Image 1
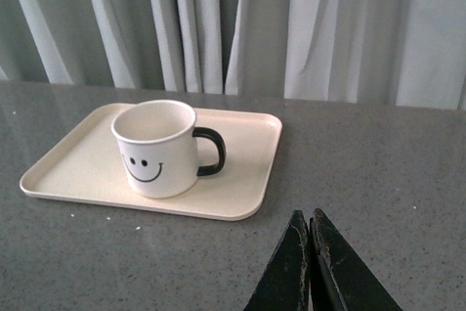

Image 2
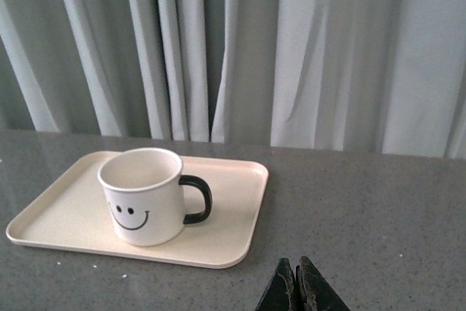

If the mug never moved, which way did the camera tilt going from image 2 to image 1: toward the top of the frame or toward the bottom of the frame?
toward the bottom of the frame
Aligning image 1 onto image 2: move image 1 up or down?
down
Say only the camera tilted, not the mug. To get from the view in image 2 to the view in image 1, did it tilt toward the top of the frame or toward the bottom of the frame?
toward the bottom of the frame
